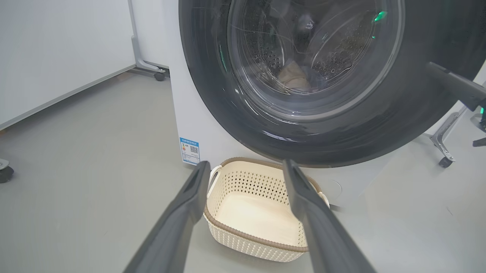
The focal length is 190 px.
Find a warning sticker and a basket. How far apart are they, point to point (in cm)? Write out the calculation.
Warning sticker: at (190, 146), depth: about 57.3 cm
Basket: at (255, 226), depth: about 48.7 cm
Offset in the image plane: about 28.7 cm
Depth offset = 57.3 - 48.7 = 8.6 cm
Straight-line distance = sqrt(offset in the image plane^2 + depth offset^2) = sqrt(28.7^2 + 8.6^2) = 30.0 cm
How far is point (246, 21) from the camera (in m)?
0.359
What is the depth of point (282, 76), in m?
0.405
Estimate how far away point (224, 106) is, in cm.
43.7
